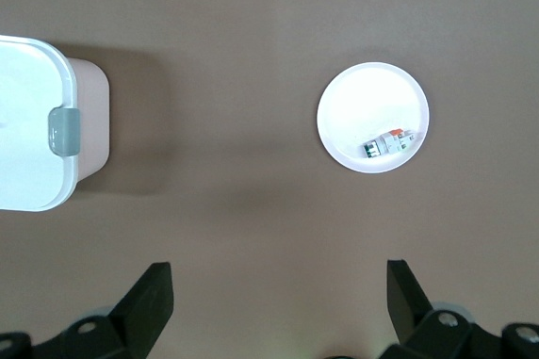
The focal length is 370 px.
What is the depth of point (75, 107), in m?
0.489
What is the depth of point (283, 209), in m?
0.649
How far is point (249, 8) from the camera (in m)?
0.600
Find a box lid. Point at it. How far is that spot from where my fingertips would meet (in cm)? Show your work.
Where the fingertips would meet: pixel (279, 268), depth ≈ 16.4 cm
Box lid: pixel (39, 90), depth ≈ 47.8 cm
Ahead = object depth − fingertip depth = 47.8 − 16.4 = 31.4 cm
Right of the fingertips ≈ -34.0 cm
Down from the fingertips ≈ -11.8 cm
Straight-line distance = √(ahead² + right² + down²) = √(31.4² + (-34.0)² + (-11.8)²) = 47.8 cm
